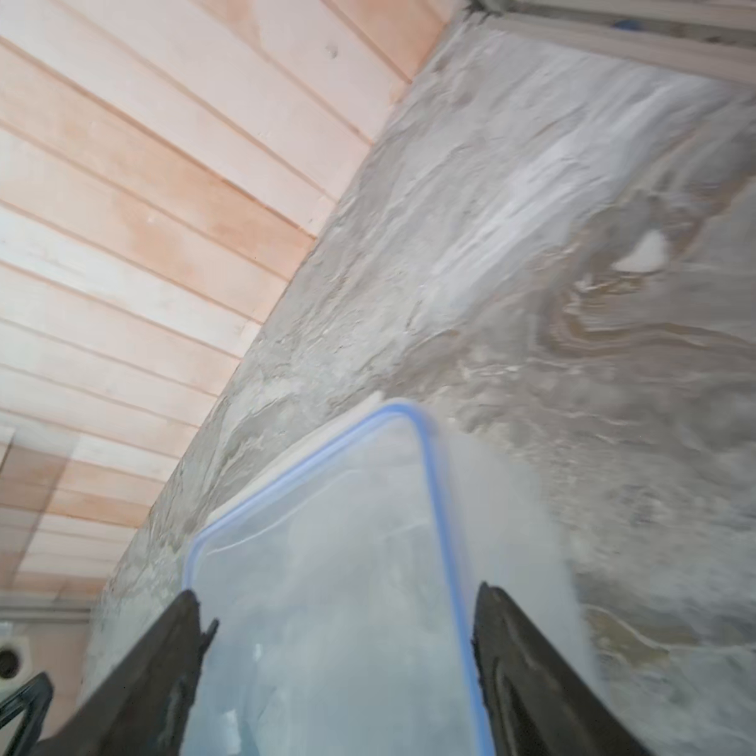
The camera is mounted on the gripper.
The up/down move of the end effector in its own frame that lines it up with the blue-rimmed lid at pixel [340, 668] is 8 in down.
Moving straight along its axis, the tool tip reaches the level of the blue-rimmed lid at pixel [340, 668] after 4 in.
